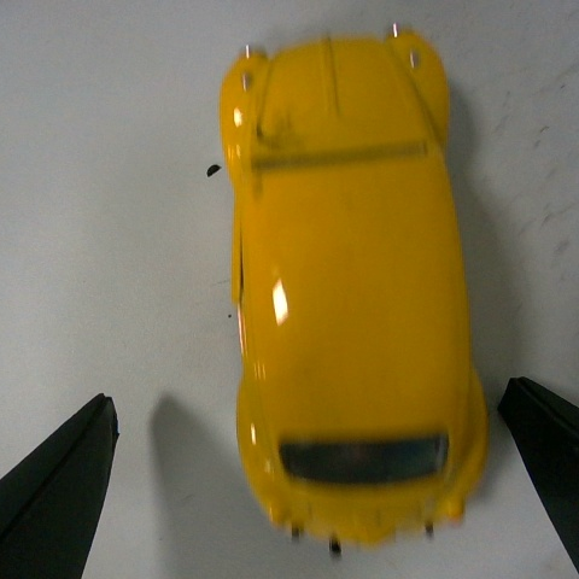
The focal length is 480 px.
Lining my fingers up with the toy seen at (x=362, y=413) takes a sideways move of 1.0 cm right.
